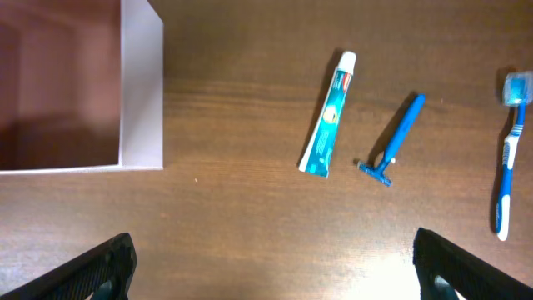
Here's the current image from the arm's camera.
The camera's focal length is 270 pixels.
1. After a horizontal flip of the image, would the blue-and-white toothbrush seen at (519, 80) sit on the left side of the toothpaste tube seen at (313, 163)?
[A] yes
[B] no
A
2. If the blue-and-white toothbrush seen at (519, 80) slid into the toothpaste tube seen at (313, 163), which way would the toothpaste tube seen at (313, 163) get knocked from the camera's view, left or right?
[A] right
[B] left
B
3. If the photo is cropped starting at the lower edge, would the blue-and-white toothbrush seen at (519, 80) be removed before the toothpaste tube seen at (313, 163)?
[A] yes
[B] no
B
